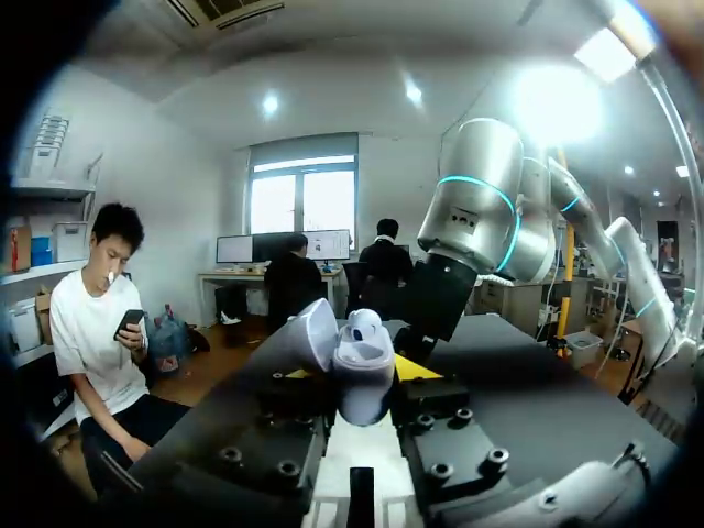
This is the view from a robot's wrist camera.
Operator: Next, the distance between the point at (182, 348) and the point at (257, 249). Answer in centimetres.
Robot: 139.4 cm
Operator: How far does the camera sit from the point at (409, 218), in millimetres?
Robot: 2826 mm
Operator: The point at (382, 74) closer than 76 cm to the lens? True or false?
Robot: false
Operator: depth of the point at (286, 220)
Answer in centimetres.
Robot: 299.3 cm
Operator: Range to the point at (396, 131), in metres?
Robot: 2.704 m
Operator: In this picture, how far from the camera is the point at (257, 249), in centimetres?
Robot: 245.8 cm
